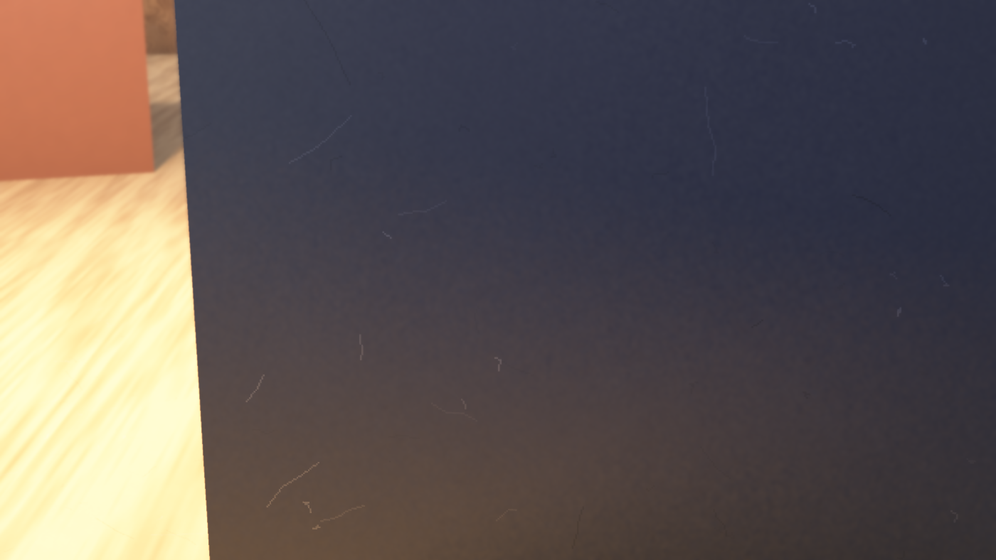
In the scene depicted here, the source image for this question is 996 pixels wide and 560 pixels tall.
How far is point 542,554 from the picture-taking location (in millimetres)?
280

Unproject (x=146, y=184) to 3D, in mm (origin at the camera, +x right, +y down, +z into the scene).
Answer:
(-208, -57, 837)

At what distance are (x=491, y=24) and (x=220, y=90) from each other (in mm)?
54

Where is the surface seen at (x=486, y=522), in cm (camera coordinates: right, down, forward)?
(-0.2, 4.8, 28.0)

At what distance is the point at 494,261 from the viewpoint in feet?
0.875

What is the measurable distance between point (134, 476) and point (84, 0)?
52.1 cm

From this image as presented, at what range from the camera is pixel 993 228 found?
25.0 centimetres

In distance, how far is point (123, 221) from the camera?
733mm

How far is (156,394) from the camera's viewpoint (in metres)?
0.461

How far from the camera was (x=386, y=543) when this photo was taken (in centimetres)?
28.5

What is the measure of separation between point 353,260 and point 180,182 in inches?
23.50

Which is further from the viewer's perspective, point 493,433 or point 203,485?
point 203,485

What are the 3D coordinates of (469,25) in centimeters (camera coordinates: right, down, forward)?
(-0.5, -4.6, 25.7)

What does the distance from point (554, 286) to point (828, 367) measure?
0.173 ft

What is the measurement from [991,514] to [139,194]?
626 millimetres

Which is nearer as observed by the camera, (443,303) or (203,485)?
(443,303)

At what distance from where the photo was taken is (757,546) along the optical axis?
0.272m

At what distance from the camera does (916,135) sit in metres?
0.248

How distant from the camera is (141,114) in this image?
0.867m

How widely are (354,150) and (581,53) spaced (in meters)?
0.047
